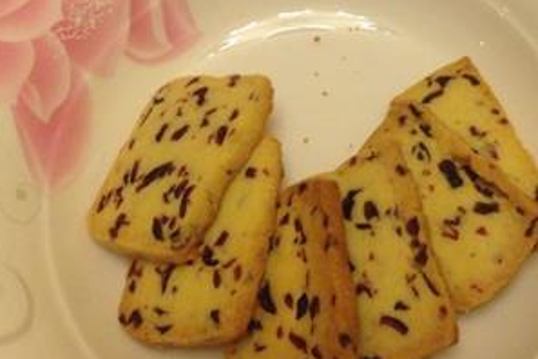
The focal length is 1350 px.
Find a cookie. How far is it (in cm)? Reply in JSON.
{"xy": [392, 263], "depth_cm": 34.6}
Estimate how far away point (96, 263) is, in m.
0.365
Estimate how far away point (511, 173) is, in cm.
36.5
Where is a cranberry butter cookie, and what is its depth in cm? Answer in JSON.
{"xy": [216, 267], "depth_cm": 34.5}
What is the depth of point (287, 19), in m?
0.417
